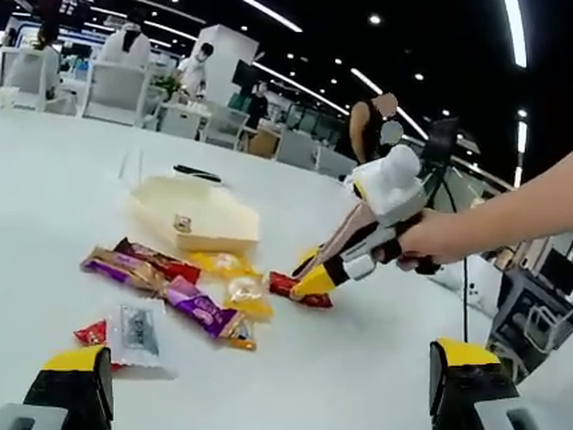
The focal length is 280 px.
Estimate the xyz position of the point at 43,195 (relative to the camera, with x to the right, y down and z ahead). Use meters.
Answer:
(-0.342, -0.028, 0.290)

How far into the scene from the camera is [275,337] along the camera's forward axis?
0.27m

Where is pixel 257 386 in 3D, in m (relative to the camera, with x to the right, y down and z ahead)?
(-0.022, 0.140, 0.199)

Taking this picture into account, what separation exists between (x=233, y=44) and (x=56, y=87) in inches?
151.89

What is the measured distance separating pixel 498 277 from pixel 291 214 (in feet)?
3.96

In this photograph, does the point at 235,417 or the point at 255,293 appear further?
the point at 255,293

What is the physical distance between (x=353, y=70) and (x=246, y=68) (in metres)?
2.29

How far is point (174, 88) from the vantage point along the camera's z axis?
2.87 metres

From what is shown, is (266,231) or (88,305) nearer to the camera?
(88,305)

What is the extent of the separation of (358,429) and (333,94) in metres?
5.47

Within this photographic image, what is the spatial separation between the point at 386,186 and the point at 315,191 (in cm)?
77.0

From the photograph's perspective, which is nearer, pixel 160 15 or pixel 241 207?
pixel 241 207

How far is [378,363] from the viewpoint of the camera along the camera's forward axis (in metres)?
0.28

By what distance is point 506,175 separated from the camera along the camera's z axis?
191.39 inches

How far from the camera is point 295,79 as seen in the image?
497.3cm

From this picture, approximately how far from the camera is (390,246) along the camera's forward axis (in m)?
0.30

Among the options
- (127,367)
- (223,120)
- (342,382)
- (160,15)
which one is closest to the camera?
(127,367)

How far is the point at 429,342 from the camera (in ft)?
1.17

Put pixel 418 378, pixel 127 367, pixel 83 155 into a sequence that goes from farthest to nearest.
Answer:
pixel 83 155, pixel 418 378, pixel 127 367

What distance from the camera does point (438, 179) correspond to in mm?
1949

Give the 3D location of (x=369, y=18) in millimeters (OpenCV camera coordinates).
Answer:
(1191, -2693, 3081)

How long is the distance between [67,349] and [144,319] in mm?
73

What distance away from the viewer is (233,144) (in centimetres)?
329.7
